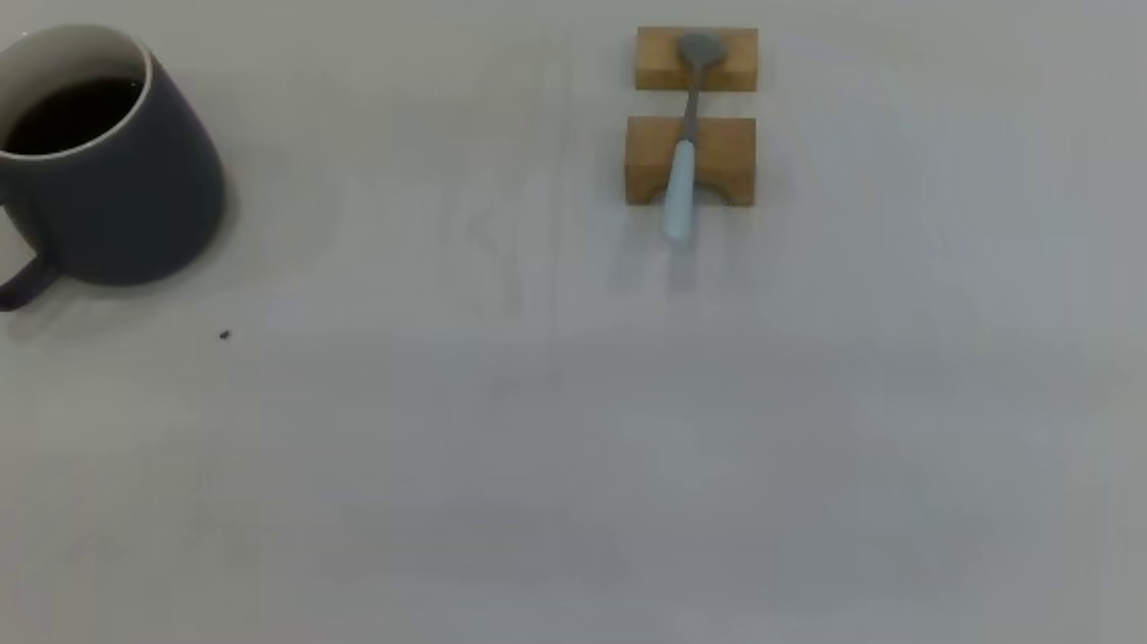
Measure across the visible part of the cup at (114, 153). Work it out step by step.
Real size ~ 11.1 cm
Edge pixels: (114, 31), (114, 286)
Apparent size = 286 - 31 = 255 px
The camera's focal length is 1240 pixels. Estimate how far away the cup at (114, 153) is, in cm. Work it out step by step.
Depth = focal length * real size / apparent size = 1240 * 11.1 / 255 = 54.0 cm
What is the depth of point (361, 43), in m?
0.65
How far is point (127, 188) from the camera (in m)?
0.53
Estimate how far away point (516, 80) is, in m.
0.64
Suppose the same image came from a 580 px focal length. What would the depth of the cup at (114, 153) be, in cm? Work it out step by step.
Depth = focal length * real size / apparent size = 580 * 11.1 / 255 = 25.2 cm
